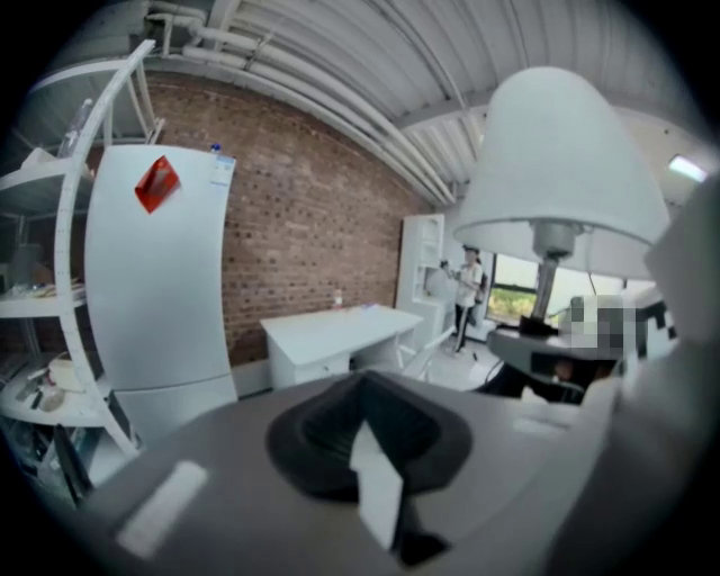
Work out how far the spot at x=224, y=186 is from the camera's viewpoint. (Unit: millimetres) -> 444 mm
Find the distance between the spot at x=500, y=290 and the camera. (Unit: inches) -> 111.4 in
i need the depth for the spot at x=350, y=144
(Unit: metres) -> 1.445 m
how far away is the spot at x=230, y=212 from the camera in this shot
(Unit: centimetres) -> 89.5 cm
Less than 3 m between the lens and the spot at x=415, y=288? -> yes
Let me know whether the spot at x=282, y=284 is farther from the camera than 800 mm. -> yes
